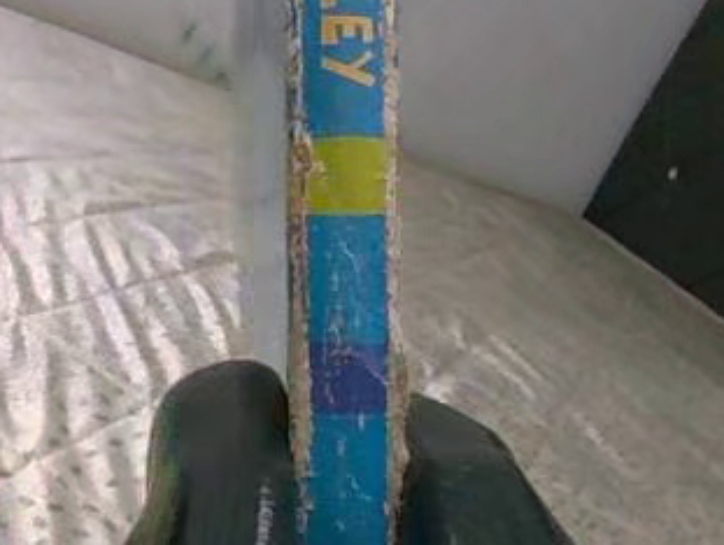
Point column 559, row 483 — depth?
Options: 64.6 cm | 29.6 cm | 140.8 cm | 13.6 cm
64.6 cm
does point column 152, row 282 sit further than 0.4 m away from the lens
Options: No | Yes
Yes
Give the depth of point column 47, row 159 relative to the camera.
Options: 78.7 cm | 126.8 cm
78.7 cm
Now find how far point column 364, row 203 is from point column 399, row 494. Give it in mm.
22 mm
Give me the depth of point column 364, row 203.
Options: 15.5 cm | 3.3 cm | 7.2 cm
7.2 cm
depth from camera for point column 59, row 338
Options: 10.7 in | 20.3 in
20.3 in
